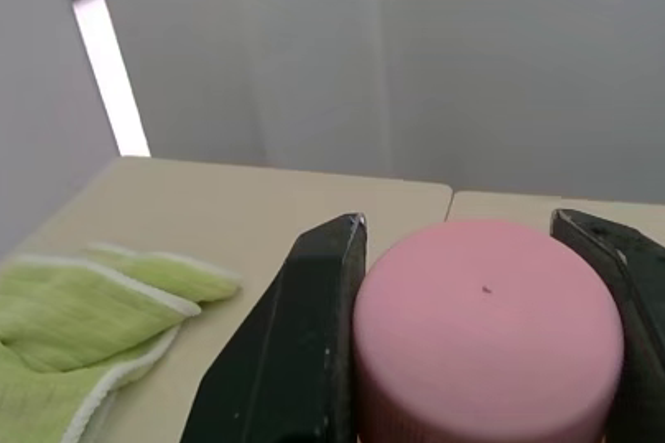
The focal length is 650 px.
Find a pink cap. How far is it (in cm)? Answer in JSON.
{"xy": [489, 333], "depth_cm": 7.0}
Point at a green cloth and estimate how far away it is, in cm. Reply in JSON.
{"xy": [35, 358], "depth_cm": 40.6}
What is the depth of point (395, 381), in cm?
6.6
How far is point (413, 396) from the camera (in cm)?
6.5
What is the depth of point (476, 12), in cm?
80.8
